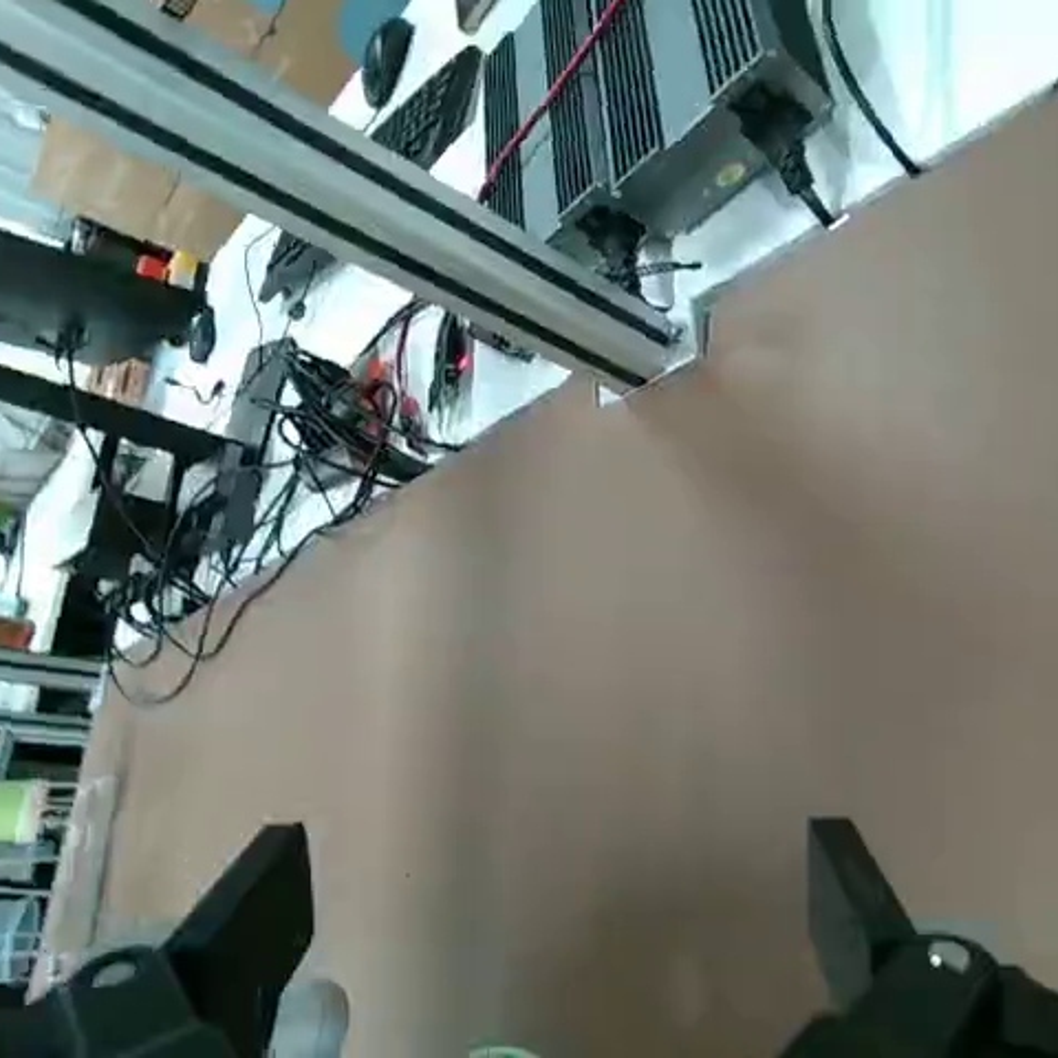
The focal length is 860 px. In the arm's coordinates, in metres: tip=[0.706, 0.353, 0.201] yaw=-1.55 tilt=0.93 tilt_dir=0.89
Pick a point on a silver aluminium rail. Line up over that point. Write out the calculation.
Silver aluminium rail: at (325, 190)
Spot straight below the gripper: (1028, 867)
Error right in the picture ≈ -0.135 m
Error up in the picture ≈ 0.249 m
Picture right, in the arm's axes = (cos(yaw), sin(yaw)) = (cos(-1.55), sin(-1.55)) = (0.021, -1.000)
Picture up, in the arm's axes = (-sin(yaw), cos(yaw)) = (1.000, 0.021)
Move = error right × picture right + error up × picture up = -0.135 × (0.021, -1.000) + 0.249 × (1.000, 0.021) = (0.246, 0.140) m
Goal = tip + move = (0.706, 0.353) + (0.246, 0.140) = (0.952, 0.493) m
Length of the move = √(0.246² + 0.140²) = 0.283 m
Lined up to begin with (within 0.02 m)? 0.283 ≥ 0.02, so no
